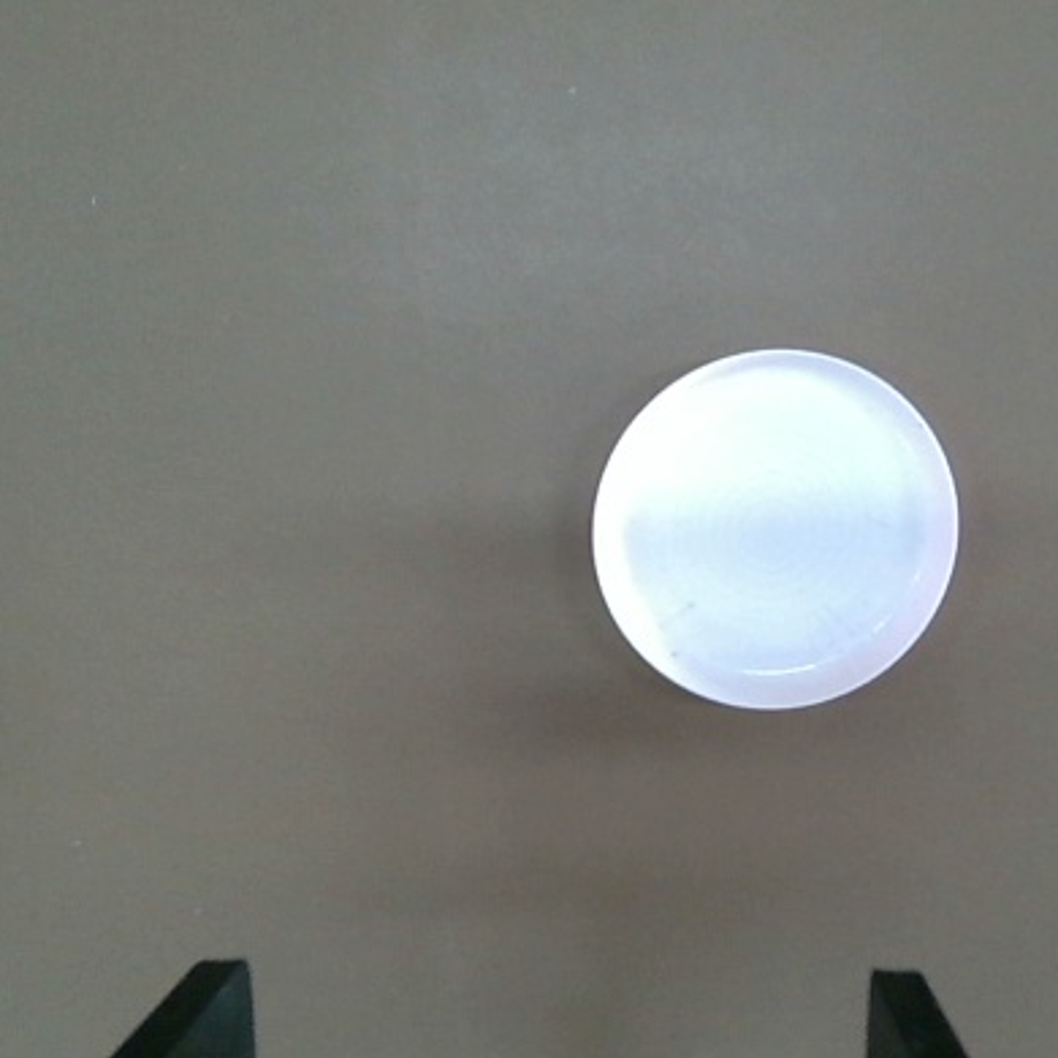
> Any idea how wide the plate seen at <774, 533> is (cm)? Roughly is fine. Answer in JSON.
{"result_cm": 18}
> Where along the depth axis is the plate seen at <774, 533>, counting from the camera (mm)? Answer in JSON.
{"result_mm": 543}
